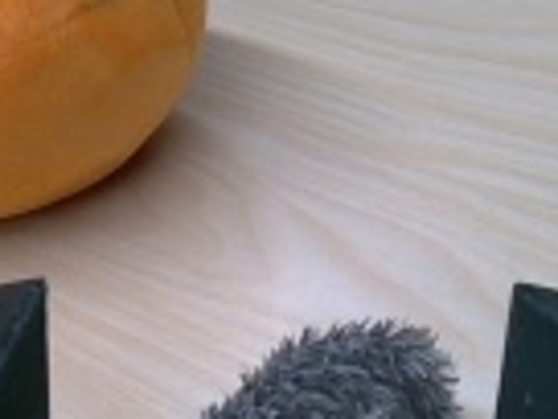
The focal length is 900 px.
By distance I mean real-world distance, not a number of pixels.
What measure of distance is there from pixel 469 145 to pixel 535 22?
66 millimetres

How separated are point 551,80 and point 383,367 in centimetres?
14.9

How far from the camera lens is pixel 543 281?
0.712ft

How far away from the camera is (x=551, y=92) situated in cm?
27.1

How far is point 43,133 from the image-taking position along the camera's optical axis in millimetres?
215

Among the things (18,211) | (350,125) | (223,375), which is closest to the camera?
(223,375)

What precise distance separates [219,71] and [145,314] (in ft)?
0.353

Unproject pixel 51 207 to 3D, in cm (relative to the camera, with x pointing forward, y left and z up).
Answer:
(25.8, 6.7, 0.1)

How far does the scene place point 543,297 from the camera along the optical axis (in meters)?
0.098

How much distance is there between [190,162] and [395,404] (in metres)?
0.133

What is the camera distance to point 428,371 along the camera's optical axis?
163 mm

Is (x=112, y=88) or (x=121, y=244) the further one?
(x=121, y=244)

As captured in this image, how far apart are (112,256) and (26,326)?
150 mm

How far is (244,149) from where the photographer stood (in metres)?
0.268

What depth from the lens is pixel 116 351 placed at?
21.4cm

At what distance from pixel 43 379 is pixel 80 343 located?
0.124 meters

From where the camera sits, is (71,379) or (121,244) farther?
(121,244)

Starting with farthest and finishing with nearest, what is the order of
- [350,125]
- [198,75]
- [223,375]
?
[198,75] → [350,125] → [223,375]

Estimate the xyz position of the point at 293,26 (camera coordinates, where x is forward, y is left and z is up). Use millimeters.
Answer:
(316, -4, 63)

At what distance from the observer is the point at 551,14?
301mm

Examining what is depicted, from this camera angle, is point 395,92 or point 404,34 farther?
point 404,34

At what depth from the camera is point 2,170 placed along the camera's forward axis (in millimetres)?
218

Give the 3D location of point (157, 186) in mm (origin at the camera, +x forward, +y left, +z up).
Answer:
(259, 36, 6)
